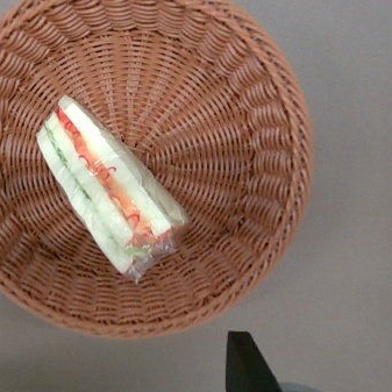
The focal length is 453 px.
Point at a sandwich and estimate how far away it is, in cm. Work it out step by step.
Location: (106, 192)
Endpoints: (75, 210), (136, 157)
Size in pixels = sqrt((136 - 75)^2 + (210 - 157)^2) = 81 px
Actual size: about 5.9 cm
Distance from the camera = focal length * actual size / size in pixels = 453 * 5.9 / 81 = 33.0 cm
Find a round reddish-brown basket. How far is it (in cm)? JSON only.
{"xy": [246, 117], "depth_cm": 38.6}
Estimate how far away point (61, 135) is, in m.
0.355
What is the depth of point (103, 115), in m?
0.384
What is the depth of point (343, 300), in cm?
44.0
